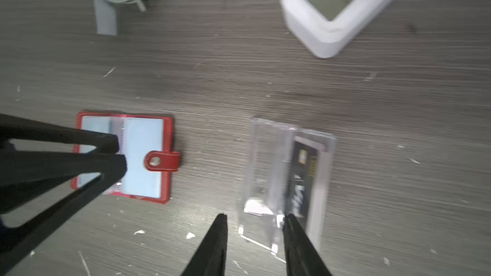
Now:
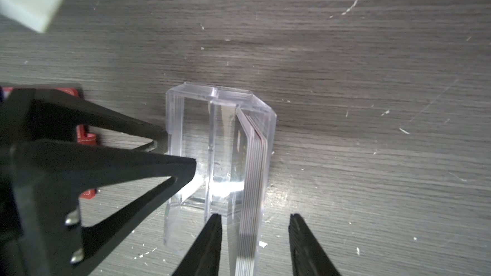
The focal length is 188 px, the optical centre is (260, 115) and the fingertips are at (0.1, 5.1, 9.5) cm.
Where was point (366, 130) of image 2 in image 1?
[386, 159]
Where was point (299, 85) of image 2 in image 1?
[336, 124]
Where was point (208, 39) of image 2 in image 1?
[273, 90]
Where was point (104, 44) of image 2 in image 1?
[197, 89]
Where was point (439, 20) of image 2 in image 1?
[431, 88]
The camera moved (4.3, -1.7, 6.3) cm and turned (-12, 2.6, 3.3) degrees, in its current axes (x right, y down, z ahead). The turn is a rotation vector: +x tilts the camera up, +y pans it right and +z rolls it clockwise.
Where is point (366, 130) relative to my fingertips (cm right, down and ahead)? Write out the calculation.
In image 1: (386, 159)
Lens distortion: small, but non-square pixels can throw off triangulation
Depth ~ 13.6 cm
Right of the camera = (x - centre x) * depth / focal length = (366 - 260) * 13.6 / 188 = 7.7 cm
Down from the camera = (y - centre y) * depth / focal length = (130 - 115) * 13.6 / 188 = 1.1 cm
From the fingertips = (right, down, depth) - fingertips = (7.7, 1.1, 13.6) - (0.1, 5.1, 9.5) = (7.6, -4.0, 4.1) cm
Between the fingers? no
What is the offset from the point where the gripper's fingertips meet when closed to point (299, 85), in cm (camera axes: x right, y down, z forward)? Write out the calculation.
In image 1: (336, 124)
Lens distortion: small
Without the rotation = (336, 124) rotated by (12, -2.6, -3.3) degrees = (326, 80)
Parallax in x = 326 - 299 = 27 px
Pixels from centre = 326 - 260 = 66 px
Depth = (focal length * move right - pixels from centre * move ahead) / parallax = (188 * 4.3 - 66 * 6.3) / 27 = (808.4 - 415.8) / 27 = 392.6 / 27 = 14.5 cm
Right of the camera ~ 3.0 cm
Down from the camera ~ -2.1 cm
From the fingertips = (right, down, depth) - fingertips = (3.0, -2.1, 14.5) - (0.1, 5.1, 9.5) = (2.9, -7.2, 5.0) cm
Between the fingers? no
